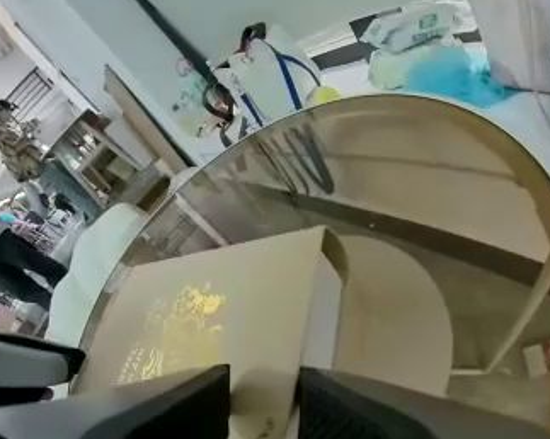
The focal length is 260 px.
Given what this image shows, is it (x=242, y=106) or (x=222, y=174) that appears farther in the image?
(x=242, y=106)

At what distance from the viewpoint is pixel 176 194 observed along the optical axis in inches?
20.35

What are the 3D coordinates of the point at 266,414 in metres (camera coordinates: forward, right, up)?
(0.090, -0.003, -0.081)

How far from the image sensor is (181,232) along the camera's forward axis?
520mm

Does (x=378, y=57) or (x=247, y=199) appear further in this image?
(x=247, y=199)

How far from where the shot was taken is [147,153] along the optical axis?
223.6cm

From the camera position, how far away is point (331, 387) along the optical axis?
0.074m

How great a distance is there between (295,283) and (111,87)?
2026 mm

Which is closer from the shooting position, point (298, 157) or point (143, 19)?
point (298, 157)

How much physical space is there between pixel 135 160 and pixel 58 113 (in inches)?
34.93

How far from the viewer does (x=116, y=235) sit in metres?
0.716

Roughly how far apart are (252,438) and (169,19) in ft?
4.723

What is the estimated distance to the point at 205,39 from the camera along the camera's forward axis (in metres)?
0.965

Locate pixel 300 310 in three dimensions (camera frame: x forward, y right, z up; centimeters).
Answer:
(11.0, 1.2, -4.0)

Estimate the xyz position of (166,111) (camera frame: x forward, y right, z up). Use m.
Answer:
(1.152, -0.520, 0.529)

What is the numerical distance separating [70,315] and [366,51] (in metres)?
1.300

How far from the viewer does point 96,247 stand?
2.619 ft

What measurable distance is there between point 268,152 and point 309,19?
39.4 cm

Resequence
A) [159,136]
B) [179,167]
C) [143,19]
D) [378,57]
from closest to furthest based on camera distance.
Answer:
1. [378,57]
2. [143,19]
3. [159,136]
4. [179,167]

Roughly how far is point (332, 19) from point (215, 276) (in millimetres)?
676

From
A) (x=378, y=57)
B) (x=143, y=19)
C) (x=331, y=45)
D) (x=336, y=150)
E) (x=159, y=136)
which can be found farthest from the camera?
(x=159, y=136)

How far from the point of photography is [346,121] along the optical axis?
43.7cm

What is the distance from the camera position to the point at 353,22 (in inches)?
20.12
